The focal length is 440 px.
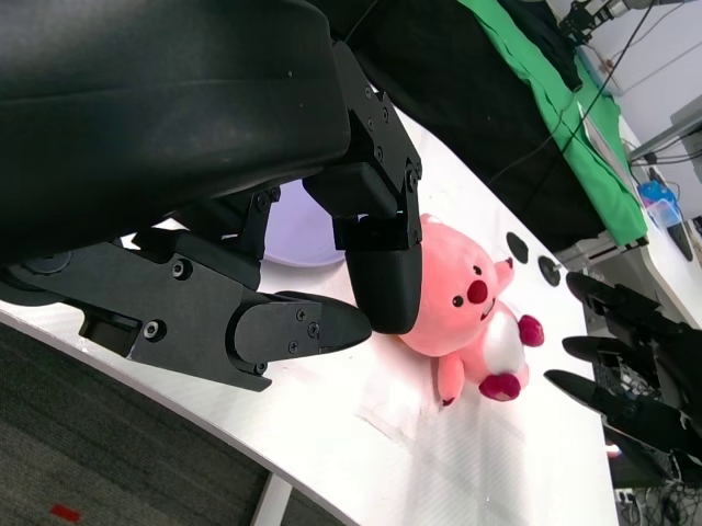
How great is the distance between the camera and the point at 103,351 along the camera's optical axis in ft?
0.829

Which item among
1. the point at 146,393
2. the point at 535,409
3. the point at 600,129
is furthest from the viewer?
the point at 600,129

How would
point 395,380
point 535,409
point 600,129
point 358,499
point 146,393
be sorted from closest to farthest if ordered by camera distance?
point 146,393 → point 358,499 → point 395,380 → point 535,409 → point 600,129

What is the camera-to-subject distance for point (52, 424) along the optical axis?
78.0 cm

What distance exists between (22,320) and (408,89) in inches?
35.38

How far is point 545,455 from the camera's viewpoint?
1.689 feet

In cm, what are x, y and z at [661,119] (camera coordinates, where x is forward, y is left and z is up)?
(271.5, -192.5, 90.5)

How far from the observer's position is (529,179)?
3.400 feet

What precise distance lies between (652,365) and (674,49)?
308.9 centimetres

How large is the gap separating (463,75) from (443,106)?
7.9 centimetres

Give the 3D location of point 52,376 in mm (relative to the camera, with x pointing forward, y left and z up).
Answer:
(811, 574, -214)

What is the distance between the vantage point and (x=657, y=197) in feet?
4.648

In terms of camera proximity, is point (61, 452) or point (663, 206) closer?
point (61, 452)

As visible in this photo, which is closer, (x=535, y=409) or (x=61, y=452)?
(x=535, y=409)

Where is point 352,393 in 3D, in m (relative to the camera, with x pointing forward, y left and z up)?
(0.363, 0.004, -0.110)

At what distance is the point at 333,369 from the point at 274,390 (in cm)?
6.1

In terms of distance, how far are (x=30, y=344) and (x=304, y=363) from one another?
744mm

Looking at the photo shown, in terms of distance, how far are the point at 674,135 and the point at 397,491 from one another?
171.7 centimetres

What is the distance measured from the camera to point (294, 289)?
0.373 m

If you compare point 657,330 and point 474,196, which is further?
point 474,196

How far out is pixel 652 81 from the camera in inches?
104.79

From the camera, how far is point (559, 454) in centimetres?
53.7

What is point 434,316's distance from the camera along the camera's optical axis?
0.361 m
